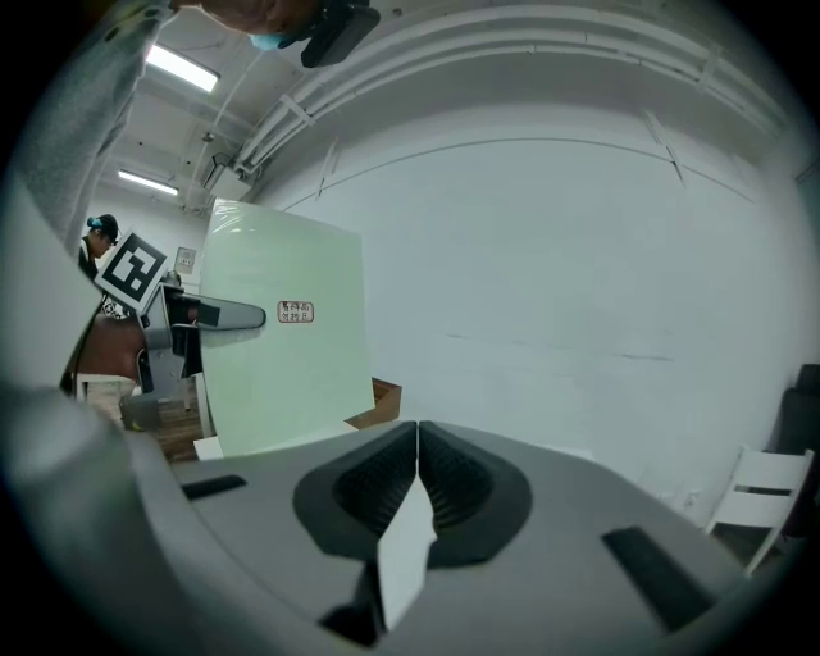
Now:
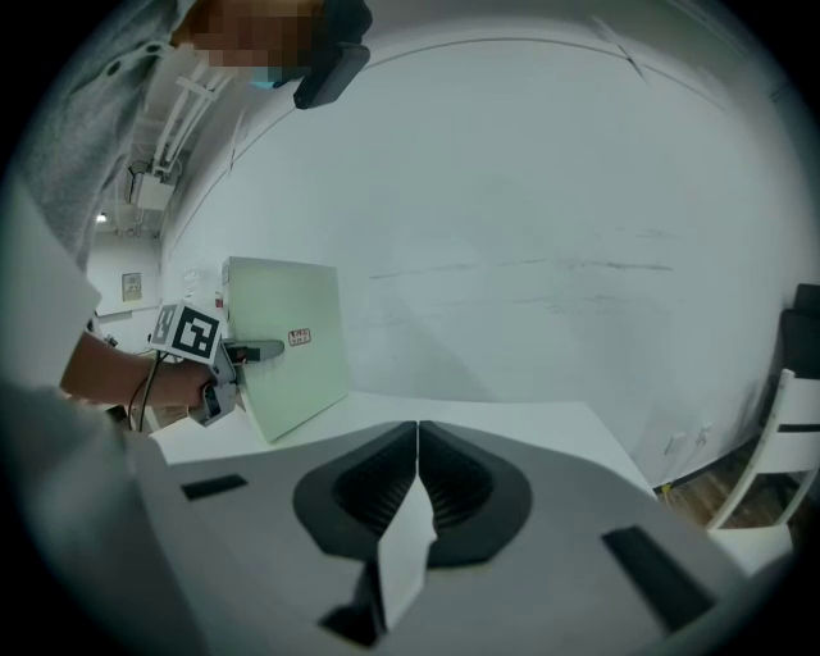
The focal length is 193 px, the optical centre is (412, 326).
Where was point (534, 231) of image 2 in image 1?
[574, 325]
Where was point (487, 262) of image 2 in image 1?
[537, 342]
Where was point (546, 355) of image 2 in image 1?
[566, 415]
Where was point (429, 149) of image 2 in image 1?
[509, 245]
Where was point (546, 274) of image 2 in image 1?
[576, 358]
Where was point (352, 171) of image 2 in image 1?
[444, 245]
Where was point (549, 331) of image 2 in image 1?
[571, 398]
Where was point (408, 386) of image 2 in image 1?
[457, 422]
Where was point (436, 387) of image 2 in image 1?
[480, 427]
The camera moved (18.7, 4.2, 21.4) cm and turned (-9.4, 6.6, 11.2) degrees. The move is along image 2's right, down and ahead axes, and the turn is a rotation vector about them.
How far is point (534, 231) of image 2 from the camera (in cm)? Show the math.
In image 1: (574, 325)
Lens distortion: too large to triangulate
Estimated depth: about 45.7 cm
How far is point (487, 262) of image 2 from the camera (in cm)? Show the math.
In image 1: (537, 342)
Lens distortion: too large to triangulate
Estimated depth: about 51.4 cm
